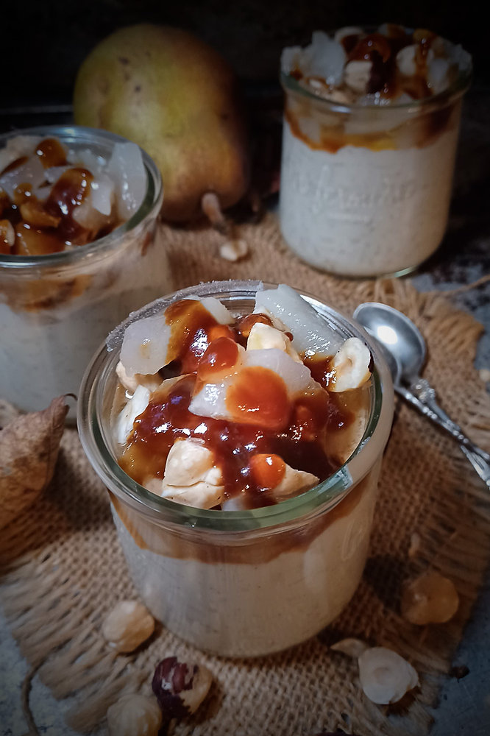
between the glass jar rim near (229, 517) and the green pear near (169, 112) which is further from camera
The green pear
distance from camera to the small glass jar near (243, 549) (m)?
0.26 metres
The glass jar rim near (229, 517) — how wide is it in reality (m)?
0.07 metres
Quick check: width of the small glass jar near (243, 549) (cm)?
7 centimetres
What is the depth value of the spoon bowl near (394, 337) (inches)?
15 inches
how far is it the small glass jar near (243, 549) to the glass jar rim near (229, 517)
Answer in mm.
13 millimetres
